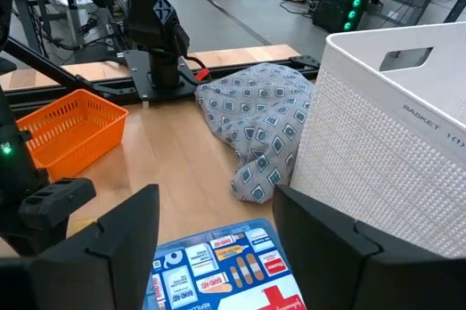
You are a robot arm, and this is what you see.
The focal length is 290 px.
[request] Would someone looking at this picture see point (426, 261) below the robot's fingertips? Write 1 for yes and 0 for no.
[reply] 1
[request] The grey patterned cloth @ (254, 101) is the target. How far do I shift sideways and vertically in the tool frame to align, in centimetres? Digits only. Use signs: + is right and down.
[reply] (9, 4)
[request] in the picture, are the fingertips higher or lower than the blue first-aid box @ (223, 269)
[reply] higher
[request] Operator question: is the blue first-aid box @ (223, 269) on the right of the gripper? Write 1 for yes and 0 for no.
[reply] 1
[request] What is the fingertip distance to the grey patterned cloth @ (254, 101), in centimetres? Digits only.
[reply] 40
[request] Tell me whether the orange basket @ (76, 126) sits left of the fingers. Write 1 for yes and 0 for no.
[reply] 1
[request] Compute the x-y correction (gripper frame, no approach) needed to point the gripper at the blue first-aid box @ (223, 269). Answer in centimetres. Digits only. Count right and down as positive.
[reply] (2, 16)
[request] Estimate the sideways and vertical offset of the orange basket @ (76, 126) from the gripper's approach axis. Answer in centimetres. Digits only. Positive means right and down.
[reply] (-21, 8)
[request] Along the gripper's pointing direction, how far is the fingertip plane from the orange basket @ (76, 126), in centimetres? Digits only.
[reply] 38
